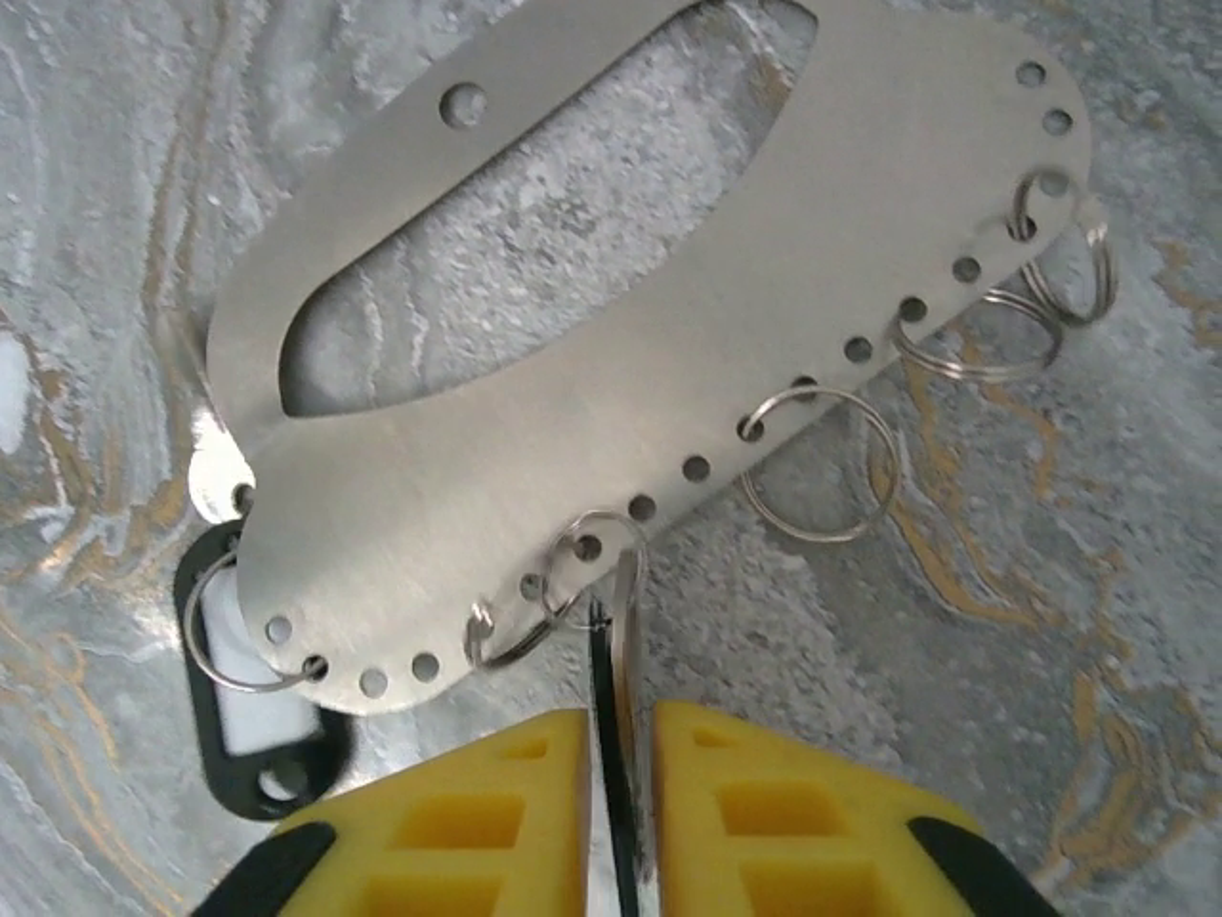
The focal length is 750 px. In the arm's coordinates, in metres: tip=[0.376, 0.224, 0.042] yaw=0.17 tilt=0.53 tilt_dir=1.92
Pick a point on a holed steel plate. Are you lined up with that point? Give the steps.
Holed steel plate: at (575, 383)
Going straight down, the gripper lands at: (637, 697)
Gap right in the picture ≈ -0.009 m
Gap up in the picture ≈ 0.049 m
Picture right, in the arm's axes = (cos(yaw), sin(yaw)) = (cos(0.17), sin(0.17)) = (0.986, 0.169)
Picture up, in the arm's axes = (-sin(yaw), cos(yaw)) = (-0.169, 0.986)
Move = gap right · picture right + gap up · picture up = -0.009 · (0.986, 0.169) + 0.049 · (-0.169, 0.986) = (-0.017, 0.047) m
Target = tip + move = (0.376, 0.224) + (-0.017, 0.047) = (0.359, 0.271) m
Distance to move = √((-0.017)² + 0.047²) = 0.050 m
Lined up (within 0.02 m)? 0.050 ≥ 0.02, so no
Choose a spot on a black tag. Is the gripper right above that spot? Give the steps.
Black tag: at (258, 734)
Going straight down, the gripper lands at: (637, 697)
Gap right in the picture ≈ -0.064 m
Gap up in the picture ≈ -0.007 m
Picture right, in the arm's axes = (cos(yaw), sin(yaw)) = (cos(0.17), sin(0.17)) = (0.986, 0.169)
Picture up, in the arm's axes = (-sin(yaw), cos(yaw)) = (-0.169, 0.986)
Move = gap right · picture right + gap up · picture up = -0.064 · (0.986, 0.169) + (-0.007) · (-0.169, 0.986) = (-0.062, -0.018) m
Target = tip + move = (0.376, 0.224) + (-0.062, -0.018) = (0.314, 0.206) m
Distance to move = √((-0.062)² + (-0.018)²) = 0.065 m
Lined up (within 0.02 m)? 0.065 ≥ 0.02, so no
